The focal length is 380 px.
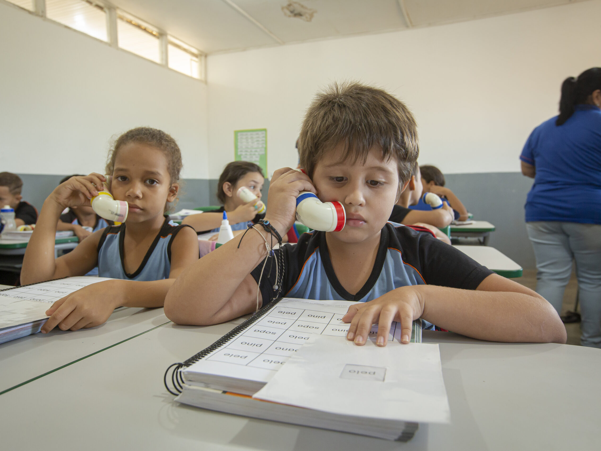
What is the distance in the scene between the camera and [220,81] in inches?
227

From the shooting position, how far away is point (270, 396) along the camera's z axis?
0.39 m

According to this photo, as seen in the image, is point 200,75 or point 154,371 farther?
point 200,75

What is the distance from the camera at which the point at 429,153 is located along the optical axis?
485 cm

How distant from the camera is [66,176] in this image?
366 cm

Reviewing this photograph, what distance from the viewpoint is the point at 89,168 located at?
4.02m

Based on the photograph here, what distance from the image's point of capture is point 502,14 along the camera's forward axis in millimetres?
4467

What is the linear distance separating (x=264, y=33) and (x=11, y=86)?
3.05 meters

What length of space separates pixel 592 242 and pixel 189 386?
94.5 inches

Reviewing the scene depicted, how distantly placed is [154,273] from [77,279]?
254 mm

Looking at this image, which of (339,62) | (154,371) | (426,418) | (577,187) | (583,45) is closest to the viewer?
(426,418)

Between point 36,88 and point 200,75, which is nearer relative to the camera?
point 36,88

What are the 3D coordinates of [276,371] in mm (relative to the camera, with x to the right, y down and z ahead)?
(-29, 178, 460)

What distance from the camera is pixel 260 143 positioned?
5616 mm

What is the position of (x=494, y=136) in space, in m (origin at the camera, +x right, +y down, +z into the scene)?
(2.30, -1.06, 4.58)

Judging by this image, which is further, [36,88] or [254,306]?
[36,88]

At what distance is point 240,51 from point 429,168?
11.7 ft

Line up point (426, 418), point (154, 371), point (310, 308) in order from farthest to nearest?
point (310, 308) → point (154, 371) → point (426, 418)

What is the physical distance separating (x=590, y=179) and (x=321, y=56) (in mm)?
3986

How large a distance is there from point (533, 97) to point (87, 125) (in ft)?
16.3

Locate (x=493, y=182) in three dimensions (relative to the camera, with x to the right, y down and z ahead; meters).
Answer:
(2.32, -0.51, 4.63)

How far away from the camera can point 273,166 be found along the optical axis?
5.57 m

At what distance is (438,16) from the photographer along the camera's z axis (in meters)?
4.55
